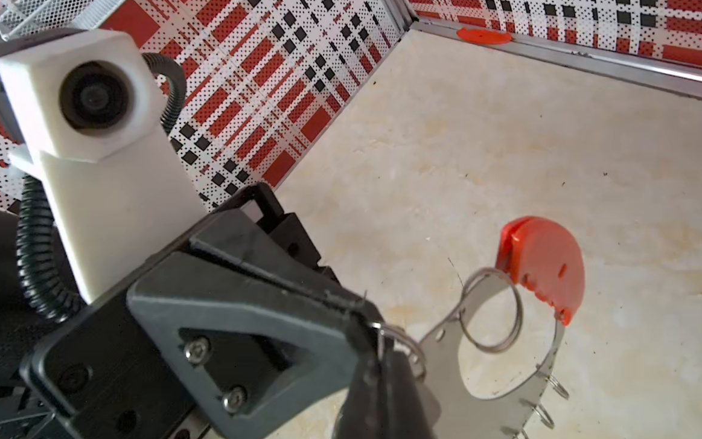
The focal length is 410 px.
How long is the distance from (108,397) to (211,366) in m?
0.032

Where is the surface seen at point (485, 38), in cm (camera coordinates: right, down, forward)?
(24.2, -30.6, 67.9)

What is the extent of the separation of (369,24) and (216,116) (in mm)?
359

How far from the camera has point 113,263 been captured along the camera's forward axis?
14.4 centimetres

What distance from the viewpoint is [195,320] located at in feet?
0.427

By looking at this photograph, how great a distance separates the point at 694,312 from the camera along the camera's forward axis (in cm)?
37.7

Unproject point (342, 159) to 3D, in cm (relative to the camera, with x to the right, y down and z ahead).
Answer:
(-1.2, -10.3, 71.8)

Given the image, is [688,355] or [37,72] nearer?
[37,72]

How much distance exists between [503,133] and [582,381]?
1.013 ft

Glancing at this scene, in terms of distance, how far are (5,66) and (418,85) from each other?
0.657m

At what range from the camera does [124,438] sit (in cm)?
15.0

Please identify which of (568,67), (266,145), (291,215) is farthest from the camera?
(266,145)

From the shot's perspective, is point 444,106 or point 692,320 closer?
point 692,320

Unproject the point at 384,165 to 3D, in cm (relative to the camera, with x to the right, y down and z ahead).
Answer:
(5.8, -8.7, 66.1)

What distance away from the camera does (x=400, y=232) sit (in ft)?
1.930

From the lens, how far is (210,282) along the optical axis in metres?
0.131

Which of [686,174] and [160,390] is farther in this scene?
[686,174]

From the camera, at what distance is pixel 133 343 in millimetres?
144

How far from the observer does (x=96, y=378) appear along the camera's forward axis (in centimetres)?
13.8

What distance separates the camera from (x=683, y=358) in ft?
1.212

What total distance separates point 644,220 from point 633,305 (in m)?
0.091

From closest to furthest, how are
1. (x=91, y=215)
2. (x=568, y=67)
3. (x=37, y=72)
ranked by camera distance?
(x=37, y=72), (x=91, y=215), (x=568, y=67)

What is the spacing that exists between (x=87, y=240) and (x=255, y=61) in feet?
2.090
